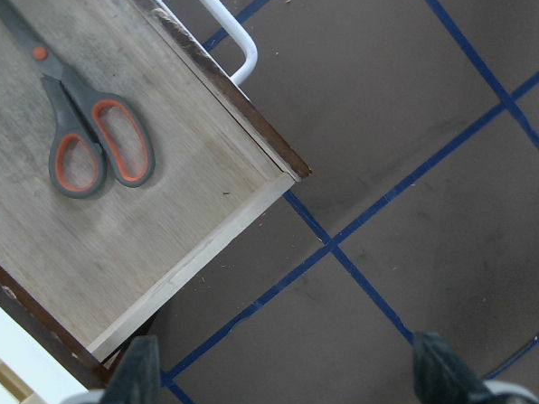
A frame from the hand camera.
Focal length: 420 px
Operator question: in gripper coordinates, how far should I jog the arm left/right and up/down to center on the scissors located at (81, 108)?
13.7 cm left, 10.4 cm up
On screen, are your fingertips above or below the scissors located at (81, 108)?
below
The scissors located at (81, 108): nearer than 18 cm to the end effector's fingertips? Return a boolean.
false
